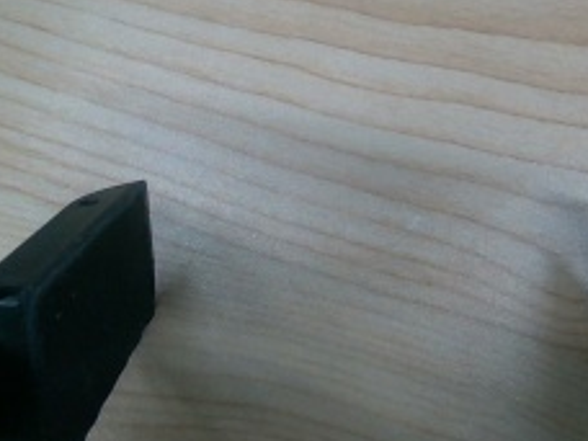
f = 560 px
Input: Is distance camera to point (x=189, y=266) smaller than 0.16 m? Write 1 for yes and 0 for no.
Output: 1
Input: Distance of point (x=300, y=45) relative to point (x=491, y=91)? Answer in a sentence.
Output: It comes to 0.044 m.
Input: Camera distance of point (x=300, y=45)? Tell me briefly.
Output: Around 0.127 m.
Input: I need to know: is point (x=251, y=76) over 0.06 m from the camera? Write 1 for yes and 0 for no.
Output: 1
